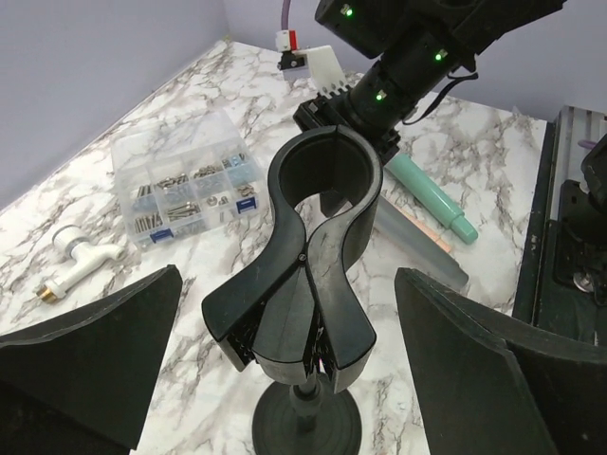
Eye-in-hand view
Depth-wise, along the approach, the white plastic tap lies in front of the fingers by 218 millimeters.
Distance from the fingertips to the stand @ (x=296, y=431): 279 millimeters.
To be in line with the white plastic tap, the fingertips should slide 299 millimeters left.
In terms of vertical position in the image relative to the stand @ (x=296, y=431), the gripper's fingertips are further up.
